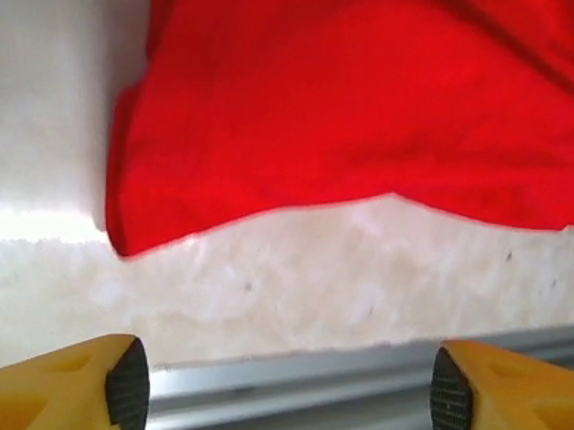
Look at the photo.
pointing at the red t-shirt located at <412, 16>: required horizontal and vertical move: Right 3.9 cm, up 3.0 cm.
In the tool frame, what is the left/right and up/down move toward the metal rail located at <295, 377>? Right 0.3 cm, down 11.2 cm.
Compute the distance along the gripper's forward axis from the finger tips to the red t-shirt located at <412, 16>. 11.6 cm.
